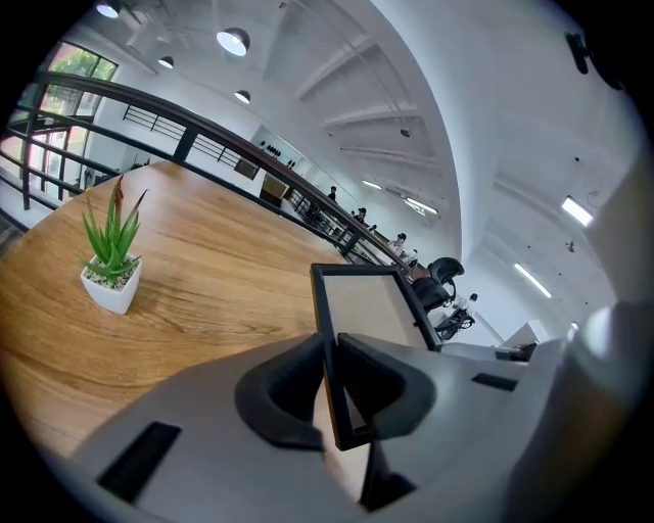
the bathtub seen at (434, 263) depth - bathtub not visible
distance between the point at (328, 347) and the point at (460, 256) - 180.4 inches
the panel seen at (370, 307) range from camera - 5.3 inches
